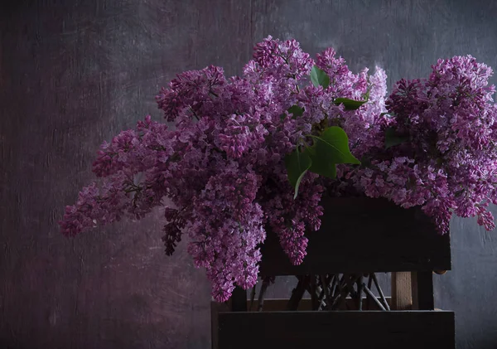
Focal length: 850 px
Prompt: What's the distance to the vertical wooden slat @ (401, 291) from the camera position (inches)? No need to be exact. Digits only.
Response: 53

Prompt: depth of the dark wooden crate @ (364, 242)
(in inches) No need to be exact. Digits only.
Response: 47

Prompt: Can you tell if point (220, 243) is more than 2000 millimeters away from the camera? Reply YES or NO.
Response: NO

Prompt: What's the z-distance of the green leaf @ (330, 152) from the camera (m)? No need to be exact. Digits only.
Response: 1.11

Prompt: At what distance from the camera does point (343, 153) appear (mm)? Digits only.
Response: 1101

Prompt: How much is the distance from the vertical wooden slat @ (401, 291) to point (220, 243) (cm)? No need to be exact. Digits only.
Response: 39

